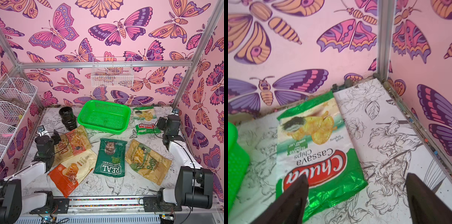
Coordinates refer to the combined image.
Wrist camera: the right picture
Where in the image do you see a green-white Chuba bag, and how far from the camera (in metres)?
[315, 147], 0.336 metres

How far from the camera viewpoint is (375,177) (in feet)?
0.878

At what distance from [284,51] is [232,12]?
0.362ft

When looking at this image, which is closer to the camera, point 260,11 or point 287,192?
point 287,192

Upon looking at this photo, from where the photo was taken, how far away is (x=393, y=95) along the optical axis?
1.436 feet

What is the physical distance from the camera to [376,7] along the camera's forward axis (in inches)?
13.01

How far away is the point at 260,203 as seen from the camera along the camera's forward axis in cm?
29.6

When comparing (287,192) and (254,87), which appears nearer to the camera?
(287,192)

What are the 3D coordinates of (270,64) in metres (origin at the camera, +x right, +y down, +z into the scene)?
(-0.188, -0.124, 0.381)

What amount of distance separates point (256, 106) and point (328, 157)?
0.313m

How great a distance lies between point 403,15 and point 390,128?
0.265 meters

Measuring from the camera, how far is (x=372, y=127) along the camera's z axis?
33.7 centimetres

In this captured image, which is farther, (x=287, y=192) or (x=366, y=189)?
(x=366, y=189)

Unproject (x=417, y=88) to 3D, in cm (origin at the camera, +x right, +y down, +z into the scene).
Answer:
(21.4, -6.1, 31.9)

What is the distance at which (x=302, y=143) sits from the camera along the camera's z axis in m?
0.354

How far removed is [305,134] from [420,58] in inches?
13.74

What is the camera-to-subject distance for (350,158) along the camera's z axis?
289 millimetres

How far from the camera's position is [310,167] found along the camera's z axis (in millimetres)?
298
